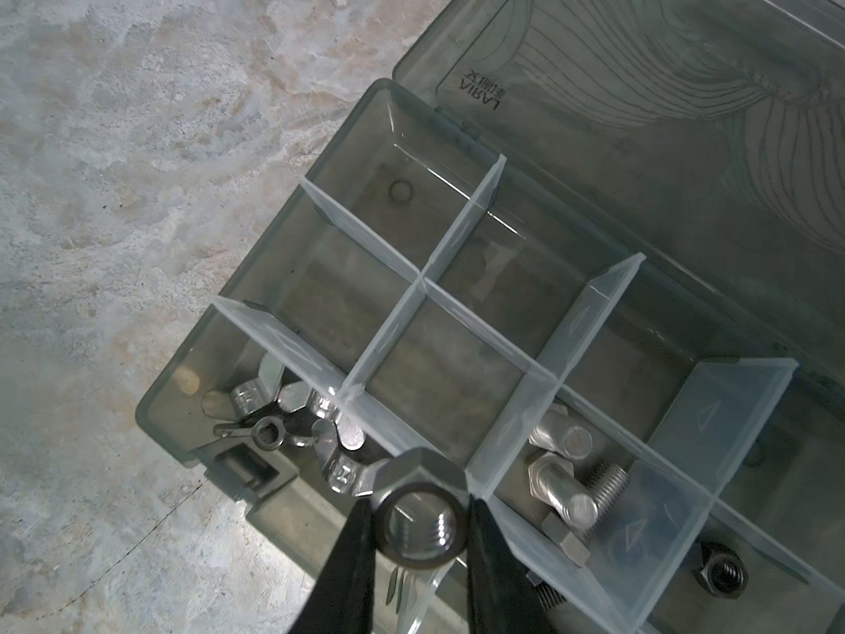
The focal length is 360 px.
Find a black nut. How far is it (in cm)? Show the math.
Pixel: (722, 575)
Edges: (705, 589), (732, 551)
Apparent size = sqrt((732 - 705)**2 + (589 - 551)**2) = 47 px
Actual size ~ 2.3 cm
Distance from the camera = focal length * actual size / apparent size = 360 * 2.3 / 47 = 17.6 cm
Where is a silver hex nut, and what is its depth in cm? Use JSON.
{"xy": [419, 469], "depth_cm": 8.8}
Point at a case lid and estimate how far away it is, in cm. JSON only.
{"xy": [694, 137], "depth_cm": 21.7}
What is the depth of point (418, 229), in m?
0.217
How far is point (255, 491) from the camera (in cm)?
16.6
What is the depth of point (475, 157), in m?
0.182
